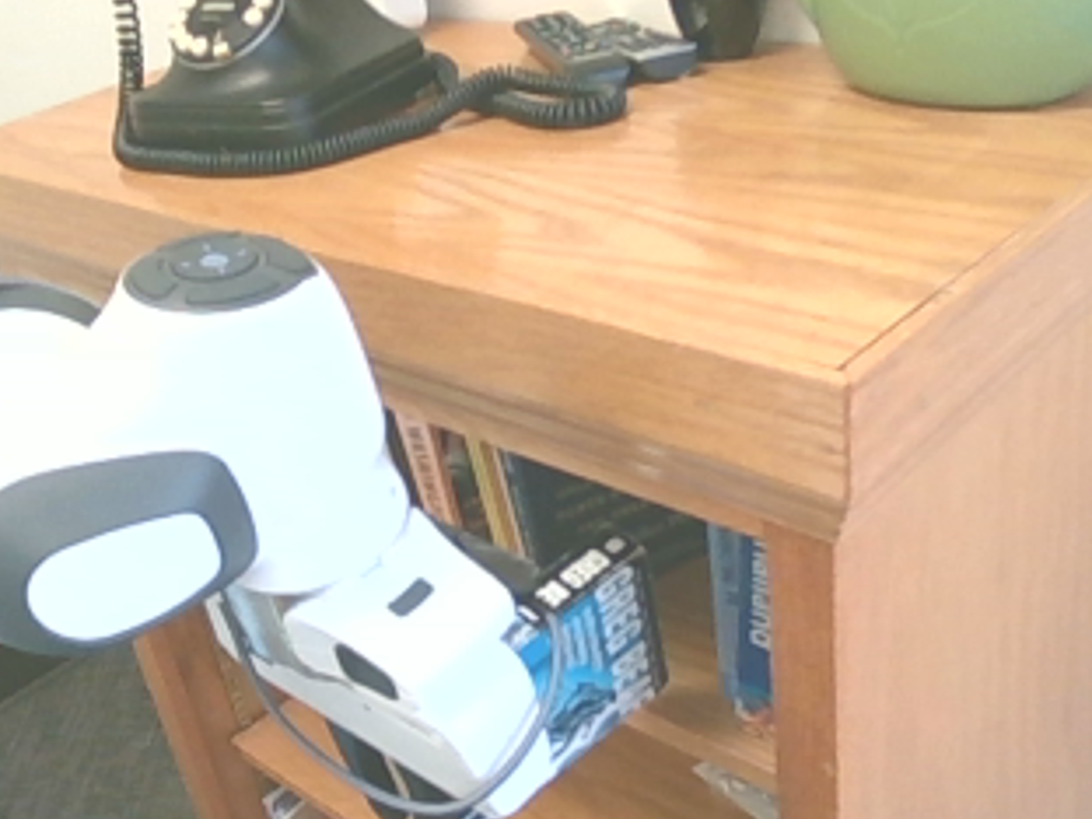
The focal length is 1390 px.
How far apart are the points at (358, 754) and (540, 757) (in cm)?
12.8
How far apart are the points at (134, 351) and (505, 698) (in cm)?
20.5
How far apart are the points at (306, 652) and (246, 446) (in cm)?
10.5
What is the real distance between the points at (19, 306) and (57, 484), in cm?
13.2
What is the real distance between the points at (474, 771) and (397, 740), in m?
0.061
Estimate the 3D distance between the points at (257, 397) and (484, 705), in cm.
15.9
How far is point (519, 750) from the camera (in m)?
0.583
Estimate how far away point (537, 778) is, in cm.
59.7
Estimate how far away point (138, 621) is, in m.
0.513
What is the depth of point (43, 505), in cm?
48.1
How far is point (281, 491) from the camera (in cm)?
52.6
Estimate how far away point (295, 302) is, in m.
0.497
